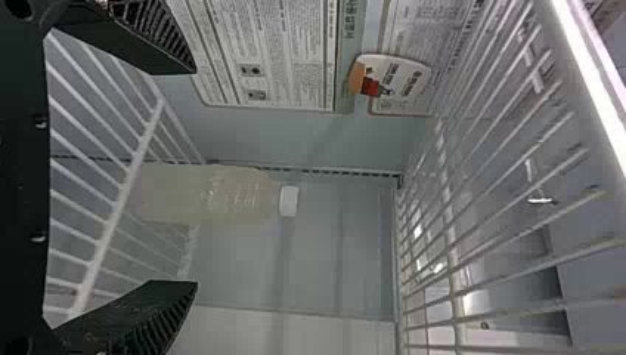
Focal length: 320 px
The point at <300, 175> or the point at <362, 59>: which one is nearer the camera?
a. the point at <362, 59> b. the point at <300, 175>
a
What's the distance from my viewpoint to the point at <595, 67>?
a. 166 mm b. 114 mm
b
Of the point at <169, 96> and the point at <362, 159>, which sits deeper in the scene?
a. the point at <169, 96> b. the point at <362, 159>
b
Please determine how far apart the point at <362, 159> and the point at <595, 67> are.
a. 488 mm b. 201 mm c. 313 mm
c
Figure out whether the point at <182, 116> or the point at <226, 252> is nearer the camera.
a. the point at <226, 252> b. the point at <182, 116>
b
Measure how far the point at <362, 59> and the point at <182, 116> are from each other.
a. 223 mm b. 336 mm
a
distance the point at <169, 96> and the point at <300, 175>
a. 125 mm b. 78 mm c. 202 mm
c
